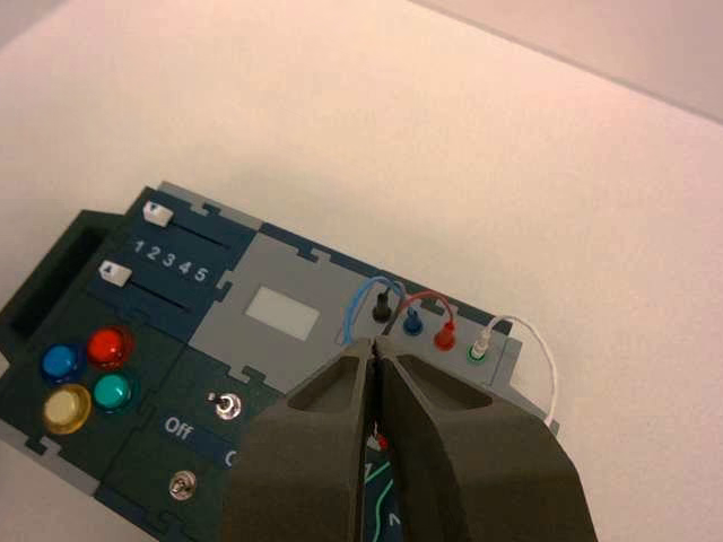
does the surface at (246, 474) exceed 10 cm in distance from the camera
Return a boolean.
False
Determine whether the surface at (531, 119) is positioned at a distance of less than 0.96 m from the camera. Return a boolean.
True
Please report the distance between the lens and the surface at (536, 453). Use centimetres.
7.3 cm
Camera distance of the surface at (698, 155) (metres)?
0.483 m
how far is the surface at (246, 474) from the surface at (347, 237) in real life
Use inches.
15.4 in
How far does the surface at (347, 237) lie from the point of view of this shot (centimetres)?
45.7 cm
